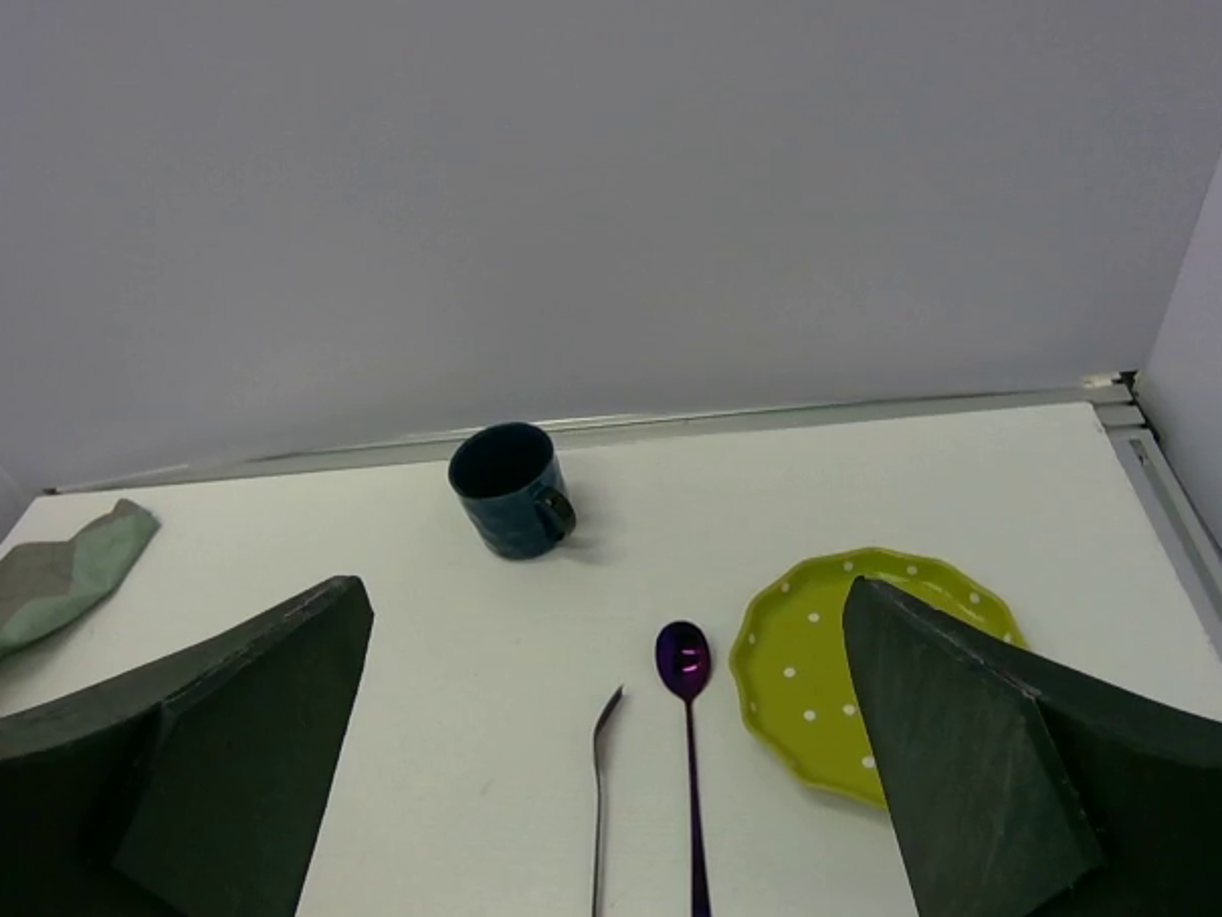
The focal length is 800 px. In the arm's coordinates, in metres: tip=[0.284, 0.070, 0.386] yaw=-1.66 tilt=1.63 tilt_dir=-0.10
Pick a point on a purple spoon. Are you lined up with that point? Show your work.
Purple spoon: pixel (689, 790)
Where the gripper would land if it went straight down: below the image
Gap right in the image ≈ -0.026 m
Gap up in the image ≈ 0.127 m
Image right, in the arm's axes = (cos(yaw), sin(yaw)) = (cos(-1.66), sin(-1.66)) = (-0.089, -0.996)
Image up, in the arm's axes = (-sin(yaw), cos(yaw)) = (0.996, -0.089)
Move = gap right · image right + gap up · image up = -0.026 · (-0.089, -0.996) + 0.127 · (0.996, -0.089) = (0.129, 0.015) m
Goal = tip + move = (0.284, 0.070) + (0.129, 0.015) = (0.413, 0.085) m
Distance to move = √(0.129² + 0.015²) = 0.130 m
Lined up (within 0.02 m)? 0.130 ≥ 0.02, so no
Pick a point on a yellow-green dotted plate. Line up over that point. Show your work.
Yellow-green dotted plate: pixel (831, 669)
Where the gripper would land if it went straight down: below the image
Gap right in the image ≈ 0.076 m
Gap up in the image ≈ 0.202 m
Image right, in the arm's axes = (cos(yaw), sin(yaw)) = (cos(-1.66), sin(-1.66)) = (-0.089, -0.996)
Image up, in the arm's axes = (-sin(yaw), cos(yaw)) = (0.996, -0.089)
Move = gap right · image right + gap up · image up = 0.076 · (-0.089, -0.996) + 0.202 · (0.996, -0.089) = (0.194, -0.094) m
Goal = tip + move = (0.284, 0.070) + (0.194, -0.094) = (0.478, -0.024) m
Distance to move = √(0.194² + (-0.094)²) = 0.216 m
Lined up before moving (within 0.02 m)? 0.216 ≥ 0.02, so no
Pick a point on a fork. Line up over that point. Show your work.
Fork: pixel (598, 770)
Where the gripper would land if it went straight down: below the image
Gap right in the image ≈ -0.087 m
Gap up in the image ≈ 0.147 m
Image right, in the arm's axes = (cos(yaw), sin(yaw)) = (cos(-1.66), sin(-1.66)) = (-0.089, -0.996)
Image up, in the arm's axes = (-sin(yaw), cos(yaw)) = (0.996, -0.089)
Move = gap right · image right + gap up · image up = -0.087 · (-0.089, -0.996) + 0.147 · (0.996, -0.089) = (0.154, 0.074) m
Goal = tip + move = (0.284, 0.070) + (0.154, 0.074) = (0.438, 0.144) m
Distance to move = √(0.154² + 0.074²) = 0.171 m
Lined up before moving (within 0.02 m)? 0.171 ≥ 0.02, so no
